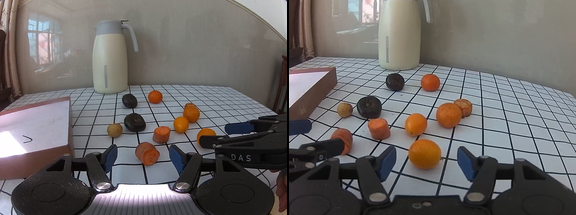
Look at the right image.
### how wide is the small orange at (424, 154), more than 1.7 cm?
yes

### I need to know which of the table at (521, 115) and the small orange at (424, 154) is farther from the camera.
the table

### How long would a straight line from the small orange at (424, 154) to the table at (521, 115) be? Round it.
around 24 cm

